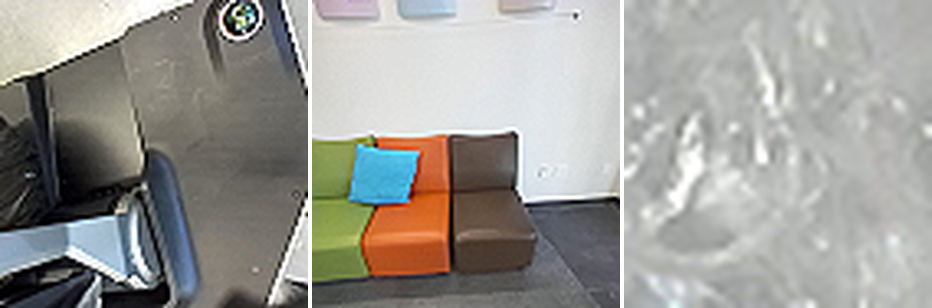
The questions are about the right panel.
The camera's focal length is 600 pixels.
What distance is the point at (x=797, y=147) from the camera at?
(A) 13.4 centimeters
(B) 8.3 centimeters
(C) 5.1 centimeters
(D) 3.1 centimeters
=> A
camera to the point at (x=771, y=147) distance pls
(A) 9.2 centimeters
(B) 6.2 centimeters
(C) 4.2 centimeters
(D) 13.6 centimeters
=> D
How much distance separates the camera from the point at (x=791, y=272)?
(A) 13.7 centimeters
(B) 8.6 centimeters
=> A
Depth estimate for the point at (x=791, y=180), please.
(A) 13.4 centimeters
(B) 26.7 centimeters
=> A
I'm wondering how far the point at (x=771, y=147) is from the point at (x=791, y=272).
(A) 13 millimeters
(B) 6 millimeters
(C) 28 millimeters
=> C
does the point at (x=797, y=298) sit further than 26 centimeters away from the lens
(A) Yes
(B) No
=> B
